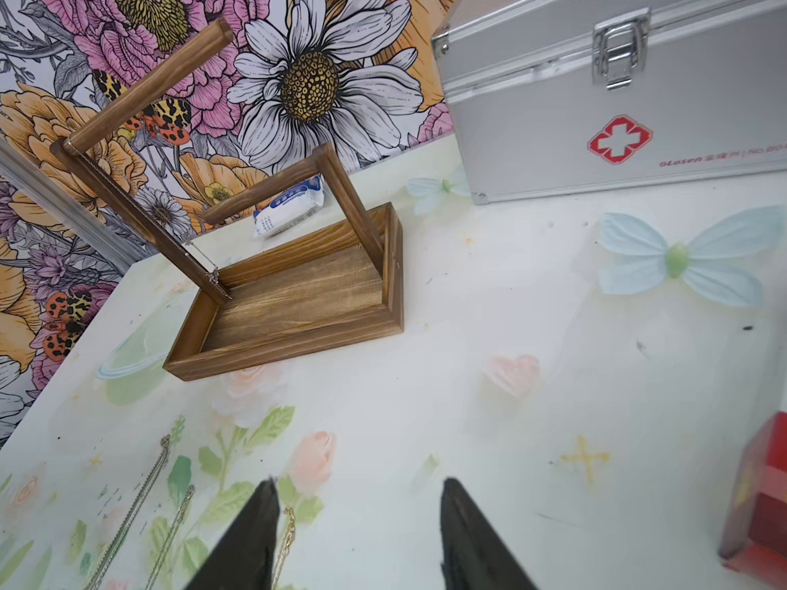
Tell me the horizontal and vertical moves to align the end effector with the silver first-aid case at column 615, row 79. Report lengths in centimeters. Count left and up as positive.
[-18.4, +10.7]
left or right to line up w/ the brown wooden jewelry display stand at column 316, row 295?
left
Please tell me the depth of the silver first-aid case as seen from the camera. Report lengths in centimeters.
25.0
